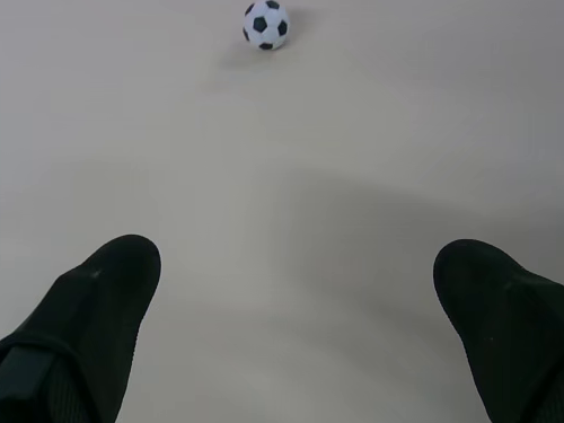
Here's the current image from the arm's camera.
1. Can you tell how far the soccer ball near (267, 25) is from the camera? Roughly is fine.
0.21 m, roughly.
